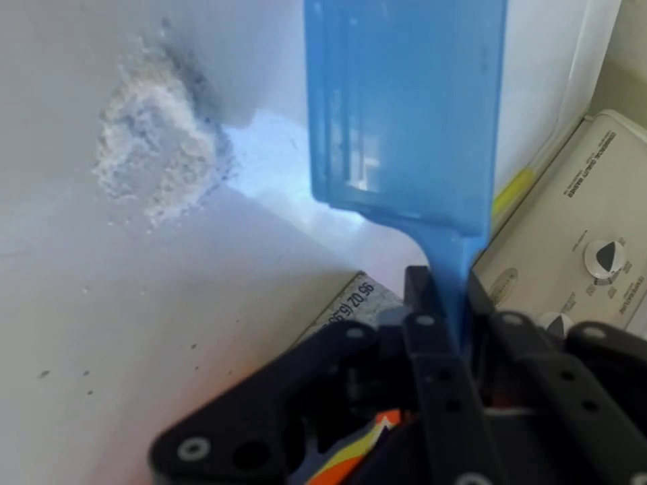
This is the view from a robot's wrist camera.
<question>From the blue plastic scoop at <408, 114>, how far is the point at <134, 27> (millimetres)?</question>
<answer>75 mm</answer>
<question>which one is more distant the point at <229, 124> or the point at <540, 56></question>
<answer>The point at <540, 56></answer>
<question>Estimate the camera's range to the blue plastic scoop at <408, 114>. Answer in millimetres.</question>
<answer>144 mm</answer>
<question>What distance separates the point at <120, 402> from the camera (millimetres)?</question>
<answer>190 mm</answer>
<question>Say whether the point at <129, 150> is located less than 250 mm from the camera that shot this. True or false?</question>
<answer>True</answer>
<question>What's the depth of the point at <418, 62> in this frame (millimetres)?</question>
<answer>137 mm</answer>
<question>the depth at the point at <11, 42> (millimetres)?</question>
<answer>107 mm</answer>
